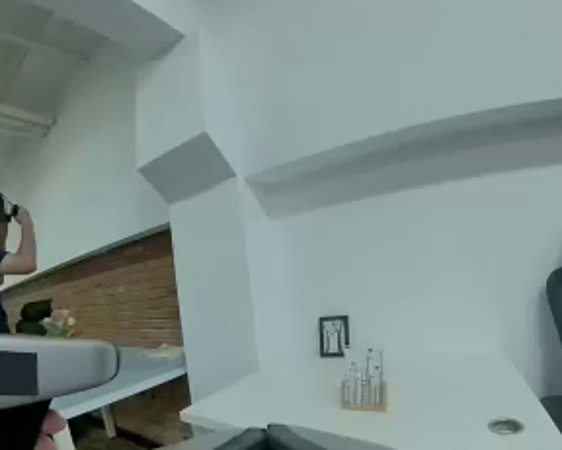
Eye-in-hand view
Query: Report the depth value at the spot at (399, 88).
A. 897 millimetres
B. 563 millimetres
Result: A. 897 millimetres
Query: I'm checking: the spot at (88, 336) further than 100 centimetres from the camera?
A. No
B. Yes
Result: B. Yes
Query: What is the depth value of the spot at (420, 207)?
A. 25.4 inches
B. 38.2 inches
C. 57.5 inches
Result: B. 38.2 inches
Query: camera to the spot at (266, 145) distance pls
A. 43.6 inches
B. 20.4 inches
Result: A. 43.6 inches
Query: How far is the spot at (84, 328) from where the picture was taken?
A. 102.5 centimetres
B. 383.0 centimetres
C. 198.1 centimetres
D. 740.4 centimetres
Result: C. 198.1 centimetres
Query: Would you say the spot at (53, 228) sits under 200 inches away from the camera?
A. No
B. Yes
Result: B. Yes
